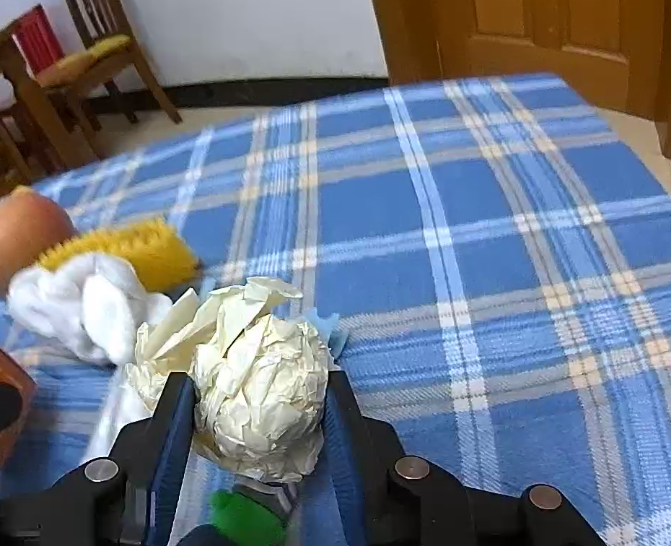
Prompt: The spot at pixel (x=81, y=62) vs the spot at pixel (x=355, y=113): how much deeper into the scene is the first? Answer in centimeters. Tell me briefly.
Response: Depth difference is 97.6 cm.

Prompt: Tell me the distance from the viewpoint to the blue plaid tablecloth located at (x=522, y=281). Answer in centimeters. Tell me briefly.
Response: About 18.3 cm.

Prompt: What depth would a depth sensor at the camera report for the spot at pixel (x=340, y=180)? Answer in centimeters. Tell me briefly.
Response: About 25.8 cm.

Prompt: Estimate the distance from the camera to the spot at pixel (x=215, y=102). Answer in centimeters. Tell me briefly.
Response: That's 171.6 cm.

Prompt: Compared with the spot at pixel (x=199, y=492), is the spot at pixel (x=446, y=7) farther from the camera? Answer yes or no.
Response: yes

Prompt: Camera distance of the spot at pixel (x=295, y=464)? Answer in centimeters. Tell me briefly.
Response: The camera is 11.7 cm from the spot at pixel (x=295, y=464).

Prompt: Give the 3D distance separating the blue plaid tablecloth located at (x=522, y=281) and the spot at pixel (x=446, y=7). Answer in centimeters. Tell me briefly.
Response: It's about 139.0 cm.

